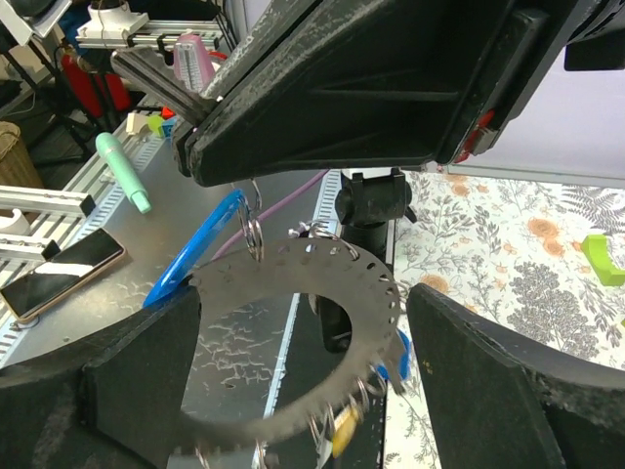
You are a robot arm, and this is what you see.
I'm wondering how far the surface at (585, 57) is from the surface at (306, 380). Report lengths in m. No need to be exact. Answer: about 0.41 meters
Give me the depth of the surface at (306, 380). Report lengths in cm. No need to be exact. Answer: about 49 centimeters
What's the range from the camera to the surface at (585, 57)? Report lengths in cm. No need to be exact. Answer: about 19 centimeters
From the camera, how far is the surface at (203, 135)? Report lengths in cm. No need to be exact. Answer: about 11 centimeters
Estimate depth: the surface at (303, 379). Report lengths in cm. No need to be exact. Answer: about 49 centimeters
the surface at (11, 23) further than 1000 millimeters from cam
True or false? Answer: false
